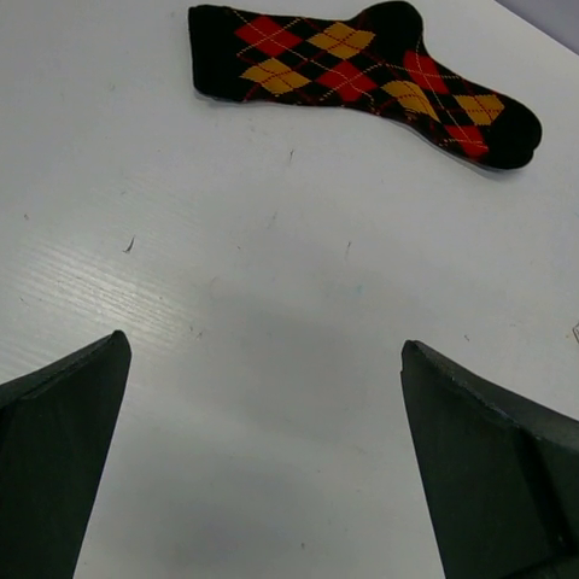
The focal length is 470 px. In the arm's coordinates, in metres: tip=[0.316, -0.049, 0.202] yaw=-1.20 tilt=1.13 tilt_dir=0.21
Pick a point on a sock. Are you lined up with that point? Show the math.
Sock: pixel (366, 63)
Spot straight below the gripper: (191, 375)
Offset right in the image: about 0.129 m
Offset up in the image: about 0.260 m
Image right, in the arm's axes = (cos(yaw), sin(yaw)) = (cos(-1.20), sin(-1.20)) = (0.362, -0.932)
Image up, in the arm's axes = (-sin(yaw), cos(yaw)) = (0.932, 0.362)
Move = offset right * image right + offset up * image up = 0.129 * (0.362, -0.932) + 0.260 * (0.932, 0.362) = (0.289, -0.026) m
New position = tip + move = (0.316, -0.049) + (0.289, -0.026) = (0.605, -0.075) m
Length of the move = sqrt(0.289^2 + (-0.026)^2) = 0.290 m
Lined up (within 0.02 m)? 0.290 >= 0.02, so no
